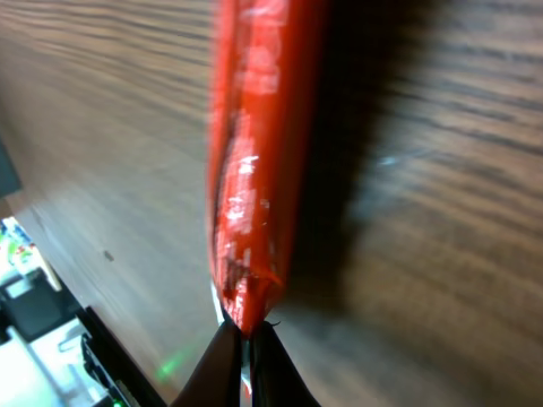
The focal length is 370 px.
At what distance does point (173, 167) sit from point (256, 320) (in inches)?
2.43

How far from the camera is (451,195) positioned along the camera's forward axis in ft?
0.192

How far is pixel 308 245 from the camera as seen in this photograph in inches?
3.50

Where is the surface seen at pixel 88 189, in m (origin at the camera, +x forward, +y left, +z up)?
(0.209, 0.108, 0.008)

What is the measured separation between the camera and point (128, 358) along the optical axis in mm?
407

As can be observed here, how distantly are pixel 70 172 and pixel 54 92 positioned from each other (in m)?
0.063

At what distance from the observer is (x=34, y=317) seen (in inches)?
87.92

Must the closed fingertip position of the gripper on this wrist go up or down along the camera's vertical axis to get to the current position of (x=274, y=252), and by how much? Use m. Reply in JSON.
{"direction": "up", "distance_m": 0.025}

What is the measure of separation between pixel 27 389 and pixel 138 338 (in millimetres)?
3111

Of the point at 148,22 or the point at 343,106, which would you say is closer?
the point at 343,106

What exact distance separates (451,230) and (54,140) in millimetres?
229

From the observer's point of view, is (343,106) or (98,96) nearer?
(343,106)

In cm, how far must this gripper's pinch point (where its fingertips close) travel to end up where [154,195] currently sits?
7.3

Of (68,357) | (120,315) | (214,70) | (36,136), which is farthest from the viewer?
(68,357)

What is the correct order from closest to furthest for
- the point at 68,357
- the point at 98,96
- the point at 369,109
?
the point at 369,109 < the point at 98,96 < the point at 68,357

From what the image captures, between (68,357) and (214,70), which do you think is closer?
(214,70)

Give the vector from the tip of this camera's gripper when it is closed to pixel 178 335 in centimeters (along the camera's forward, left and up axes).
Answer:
(11.7, 4.8, -4.2)

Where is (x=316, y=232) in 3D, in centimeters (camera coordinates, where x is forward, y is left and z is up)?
(8.5, -1.0, -0.7)

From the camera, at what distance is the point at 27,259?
191.1 cm

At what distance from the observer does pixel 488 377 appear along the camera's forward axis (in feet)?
0.227

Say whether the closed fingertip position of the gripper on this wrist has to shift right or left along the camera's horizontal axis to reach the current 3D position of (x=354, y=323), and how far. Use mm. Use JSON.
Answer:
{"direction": "right", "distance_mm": 27}

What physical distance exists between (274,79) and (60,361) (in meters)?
3.311

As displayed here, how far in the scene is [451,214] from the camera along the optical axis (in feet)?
0.196

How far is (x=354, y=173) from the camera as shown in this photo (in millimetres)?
70

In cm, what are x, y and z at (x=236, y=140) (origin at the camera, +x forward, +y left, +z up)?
(6.7, 0.6, 1.1)

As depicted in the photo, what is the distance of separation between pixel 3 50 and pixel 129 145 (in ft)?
0.482

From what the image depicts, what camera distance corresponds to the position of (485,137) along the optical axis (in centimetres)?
5.1
